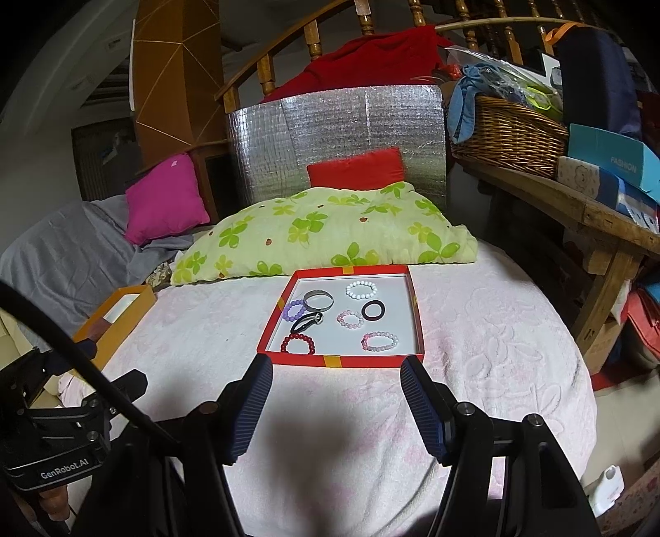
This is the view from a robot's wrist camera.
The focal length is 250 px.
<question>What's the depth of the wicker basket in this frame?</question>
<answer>494 mm.</answer>
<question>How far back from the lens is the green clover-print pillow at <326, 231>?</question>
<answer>638 mm.</answer>
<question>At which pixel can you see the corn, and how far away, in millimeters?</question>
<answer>No corn visible.</answer>
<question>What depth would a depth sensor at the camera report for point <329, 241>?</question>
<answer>630 mm.</answer>
